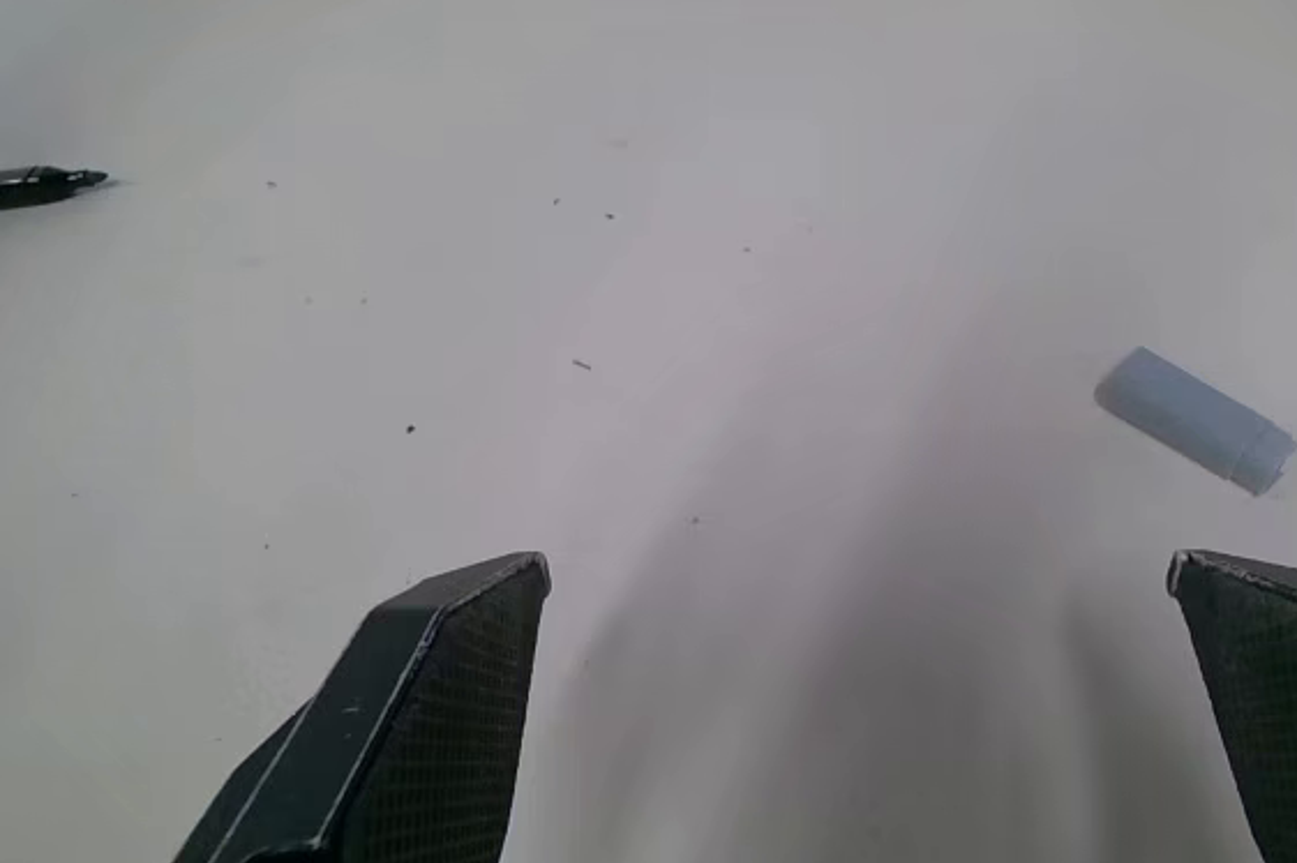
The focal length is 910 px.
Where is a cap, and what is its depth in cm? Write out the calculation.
Position in the image: (1194, 418)
Edges: (1110, 370), (1283, 472)
Size in the image = sqrt((1283 - 1110)**2 + (472 - 370)**2) = 201 px
True size ~ 3.2 cm
Distance from the camera = focal length * true size / size in the image = 910 * 3.2 / 201 = 14.5 cm
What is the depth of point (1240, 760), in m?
0.09
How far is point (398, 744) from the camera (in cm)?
6.4
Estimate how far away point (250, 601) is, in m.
0.15
